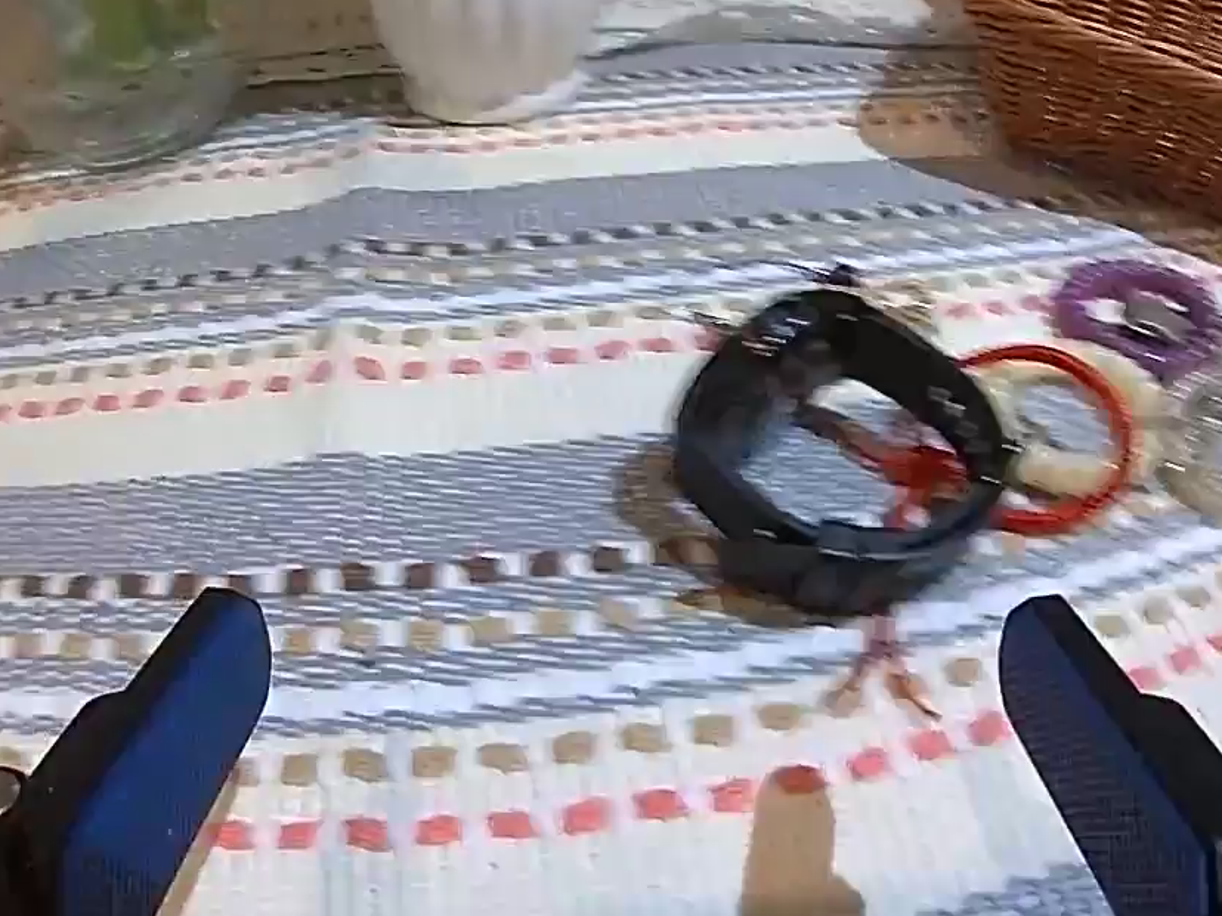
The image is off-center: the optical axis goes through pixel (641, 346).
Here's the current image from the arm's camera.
In the camera's frame, with x right, y down, z forward, what is the (x, y, z) position of the black watch in centimeters?
(3.7, 0.0, 18.9)
